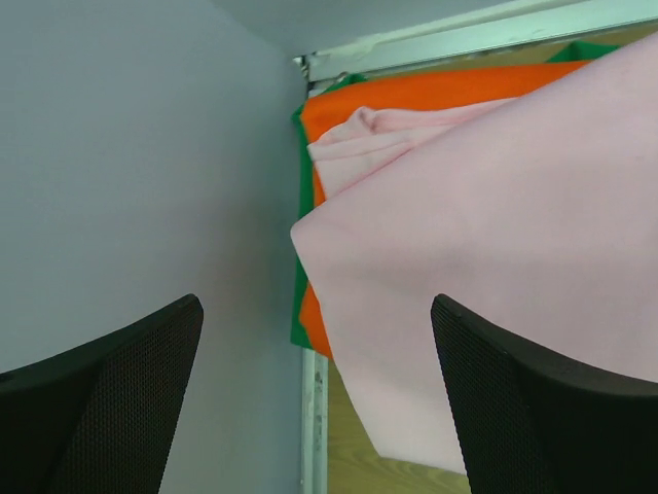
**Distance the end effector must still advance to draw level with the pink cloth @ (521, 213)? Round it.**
7 cm.

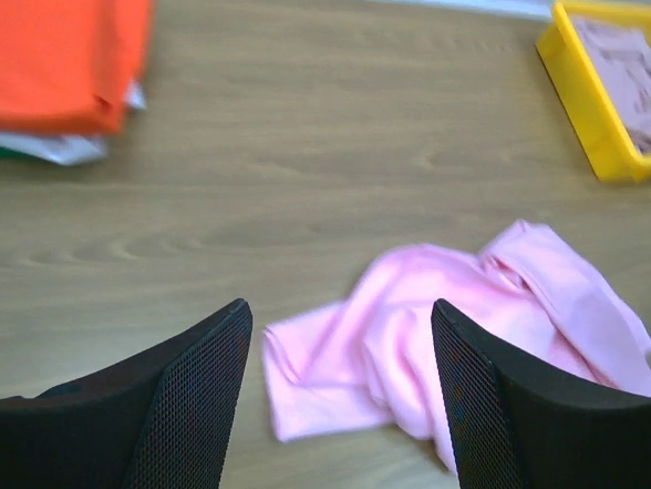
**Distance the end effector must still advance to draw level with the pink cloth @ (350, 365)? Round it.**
8 cm.

